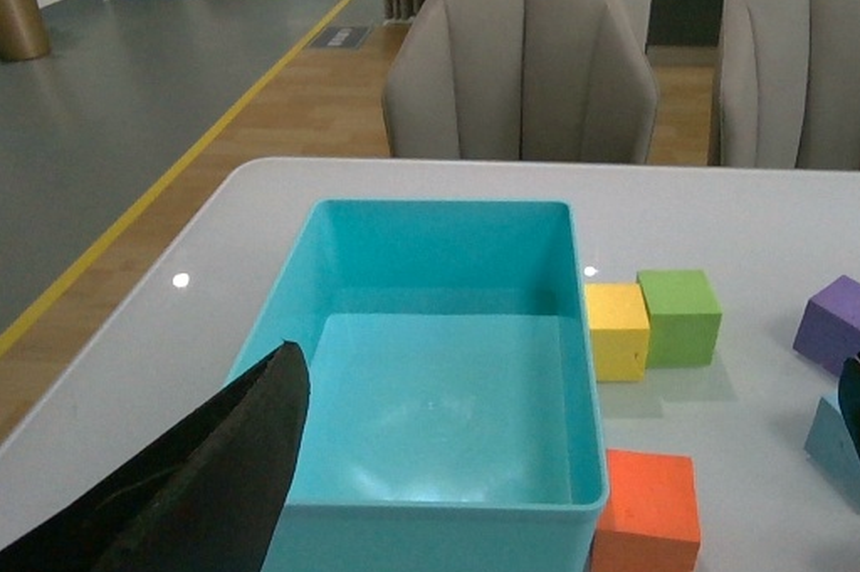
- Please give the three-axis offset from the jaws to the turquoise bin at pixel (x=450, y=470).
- Left 0.050 m / down 0.326 m / forward 0.256 m.
